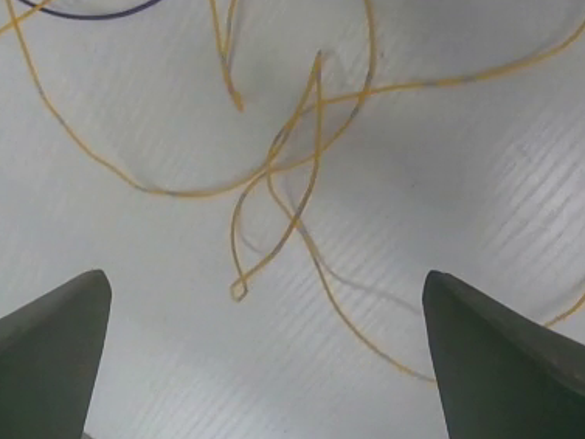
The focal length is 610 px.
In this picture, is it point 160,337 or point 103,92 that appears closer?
point 103,92

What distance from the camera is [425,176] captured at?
0.229 m

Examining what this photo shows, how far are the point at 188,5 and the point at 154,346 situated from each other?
14.8 centimetres

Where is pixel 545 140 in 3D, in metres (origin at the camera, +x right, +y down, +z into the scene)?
(0.089, -0.028, 0.218)

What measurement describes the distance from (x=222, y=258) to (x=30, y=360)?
6.07 inches

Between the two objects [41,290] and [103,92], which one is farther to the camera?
[41,290]

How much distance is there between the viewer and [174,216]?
0.255m

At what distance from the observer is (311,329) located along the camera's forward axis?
25.4 cm

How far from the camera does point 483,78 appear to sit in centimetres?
21.7

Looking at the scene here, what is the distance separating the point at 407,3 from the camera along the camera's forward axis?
0.217 meters

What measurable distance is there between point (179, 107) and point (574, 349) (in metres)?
0.184

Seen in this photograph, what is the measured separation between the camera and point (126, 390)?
0.281m

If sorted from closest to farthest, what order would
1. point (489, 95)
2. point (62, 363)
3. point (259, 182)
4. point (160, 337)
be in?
point (62, 363) < point (489, 95) < point (259, 182) < point (160, 337)

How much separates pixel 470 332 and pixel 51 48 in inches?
8.29

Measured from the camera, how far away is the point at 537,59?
21.2cm

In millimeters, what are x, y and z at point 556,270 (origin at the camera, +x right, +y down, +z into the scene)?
(97, 19, 227)

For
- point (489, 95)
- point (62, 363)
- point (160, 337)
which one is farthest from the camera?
point (160, 337)

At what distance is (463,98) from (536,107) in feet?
0.082

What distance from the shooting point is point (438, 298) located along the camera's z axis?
0.467 ft

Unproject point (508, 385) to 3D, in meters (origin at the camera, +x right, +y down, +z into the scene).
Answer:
(0.036, 0.027, 0.101)

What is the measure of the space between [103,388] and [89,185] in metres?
0.099

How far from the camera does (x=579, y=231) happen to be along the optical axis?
0.222 m
